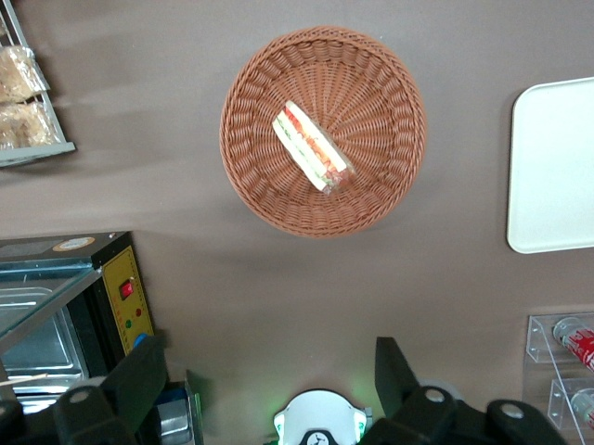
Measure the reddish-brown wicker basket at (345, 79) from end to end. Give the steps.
True size ≈ 28.9 cm
Edge pixels: (322, 27), (322, 236)
Apparent size = 236 - 27 = 209 px
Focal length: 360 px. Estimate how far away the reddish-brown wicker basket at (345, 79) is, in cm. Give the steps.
Depth = focal length · true size / apparent size = 360 · 28.9 / 209 = 49.8 cm
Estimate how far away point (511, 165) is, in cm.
55.8
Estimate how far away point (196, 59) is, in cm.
53.6
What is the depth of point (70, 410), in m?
0.099
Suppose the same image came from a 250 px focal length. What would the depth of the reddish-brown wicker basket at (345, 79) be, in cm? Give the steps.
Depth = focal length · true size / apparent size = 250 · 28.9 / 209 = 34.6 cm
